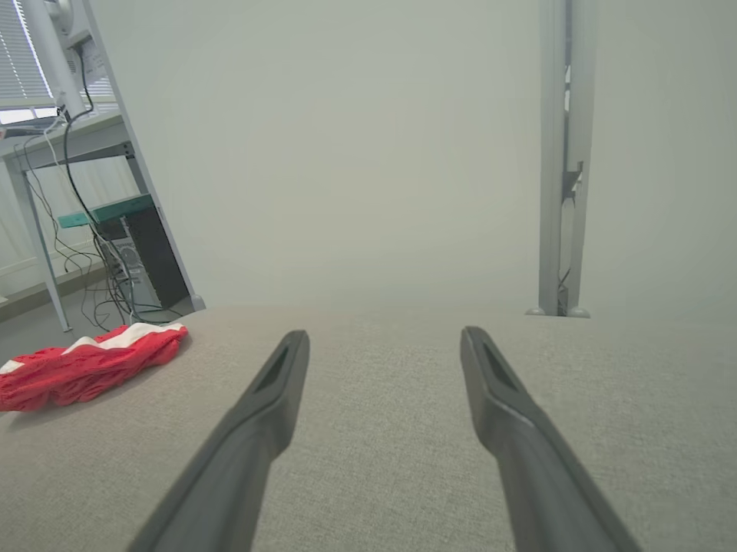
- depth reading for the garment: 38.8 cm.
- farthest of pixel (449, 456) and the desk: The desk.
